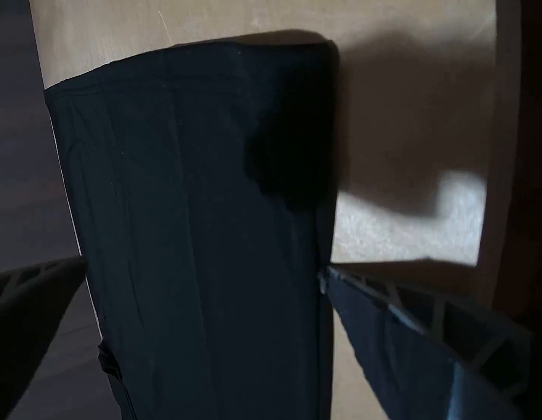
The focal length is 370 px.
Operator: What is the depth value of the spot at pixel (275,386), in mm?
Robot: 179mm.
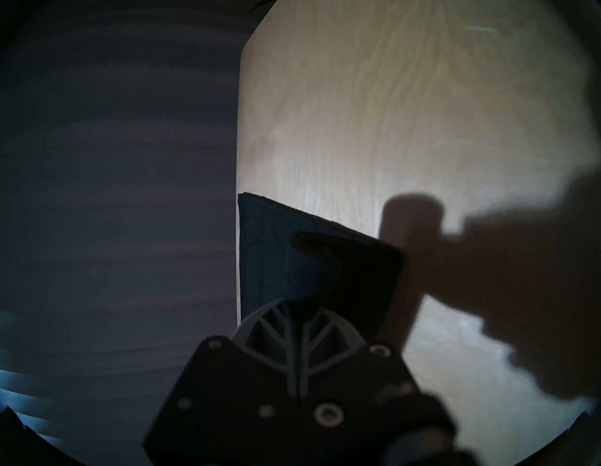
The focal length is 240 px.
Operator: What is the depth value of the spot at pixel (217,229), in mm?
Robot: 1028mm.
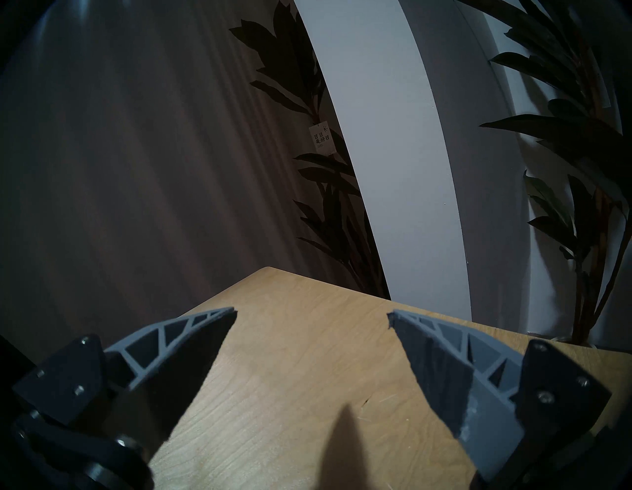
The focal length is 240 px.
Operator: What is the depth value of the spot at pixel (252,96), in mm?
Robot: 1027mm.
